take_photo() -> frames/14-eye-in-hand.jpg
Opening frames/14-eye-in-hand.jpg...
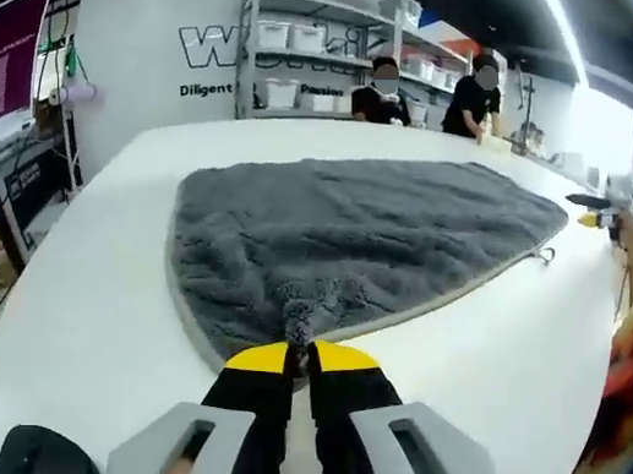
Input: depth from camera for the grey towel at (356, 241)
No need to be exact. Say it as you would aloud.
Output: eight inches
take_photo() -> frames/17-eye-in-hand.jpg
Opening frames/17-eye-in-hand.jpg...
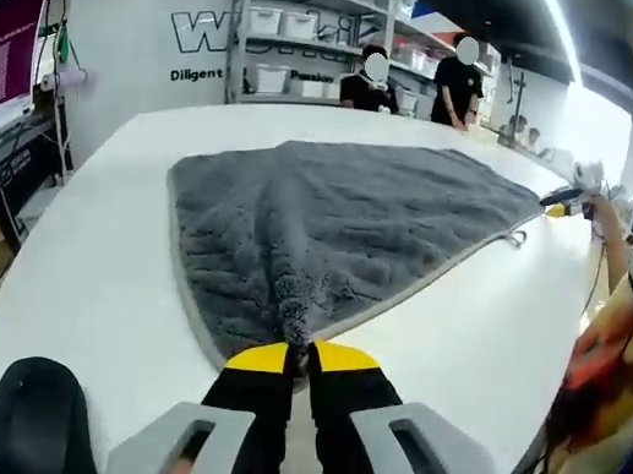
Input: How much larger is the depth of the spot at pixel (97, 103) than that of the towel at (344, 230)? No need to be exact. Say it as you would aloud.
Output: fifty-one inches
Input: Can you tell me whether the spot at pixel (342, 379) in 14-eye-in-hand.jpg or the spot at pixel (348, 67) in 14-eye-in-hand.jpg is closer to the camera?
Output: the spot at pixel (342, 379) in 14-eye-in-hand.jpg
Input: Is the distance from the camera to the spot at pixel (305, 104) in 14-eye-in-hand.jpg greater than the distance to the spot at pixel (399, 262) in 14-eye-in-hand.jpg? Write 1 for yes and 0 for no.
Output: 1
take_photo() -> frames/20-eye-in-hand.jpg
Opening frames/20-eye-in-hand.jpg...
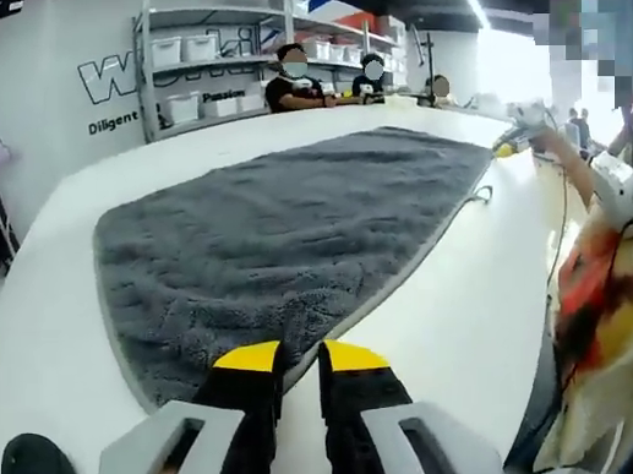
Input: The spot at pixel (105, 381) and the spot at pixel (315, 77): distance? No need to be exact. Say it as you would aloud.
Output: one hundred sixty inches
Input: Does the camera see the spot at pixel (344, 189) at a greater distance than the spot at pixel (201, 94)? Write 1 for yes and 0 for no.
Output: 0
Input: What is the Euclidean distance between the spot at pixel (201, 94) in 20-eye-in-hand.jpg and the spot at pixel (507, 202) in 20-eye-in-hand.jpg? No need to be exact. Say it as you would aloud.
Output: one hundred sixteen inches
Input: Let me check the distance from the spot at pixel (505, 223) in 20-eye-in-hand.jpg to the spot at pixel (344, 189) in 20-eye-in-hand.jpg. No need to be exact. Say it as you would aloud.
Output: seven inches
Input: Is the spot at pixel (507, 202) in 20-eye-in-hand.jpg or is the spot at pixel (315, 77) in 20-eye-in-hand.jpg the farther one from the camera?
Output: the spot at pixel (315, 77) in 20-eye-in-hand.jpg
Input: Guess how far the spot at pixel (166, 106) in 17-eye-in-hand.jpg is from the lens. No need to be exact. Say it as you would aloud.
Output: seventy-nine inches
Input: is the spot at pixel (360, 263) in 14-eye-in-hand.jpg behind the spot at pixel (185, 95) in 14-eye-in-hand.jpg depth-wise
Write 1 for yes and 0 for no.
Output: 0
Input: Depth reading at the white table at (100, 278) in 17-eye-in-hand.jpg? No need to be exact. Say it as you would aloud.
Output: five inches
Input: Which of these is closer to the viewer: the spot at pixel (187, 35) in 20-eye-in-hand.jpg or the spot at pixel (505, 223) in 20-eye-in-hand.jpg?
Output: the spot at pixel (505, 223) in 20-eye-in-hand.jpg
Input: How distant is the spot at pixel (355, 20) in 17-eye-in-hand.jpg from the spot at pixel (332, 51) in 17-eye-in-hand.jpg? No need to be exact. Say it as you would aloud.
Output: twenty-four inches
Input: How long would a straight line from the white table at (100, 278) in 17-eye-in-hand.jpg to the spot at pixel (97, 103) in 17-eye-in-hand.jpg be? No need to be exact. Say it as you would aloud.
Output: one hundred five inches
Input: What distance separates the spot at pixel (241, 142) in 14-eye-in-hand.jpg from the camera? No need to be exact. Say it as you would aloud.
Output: twenty-one inches
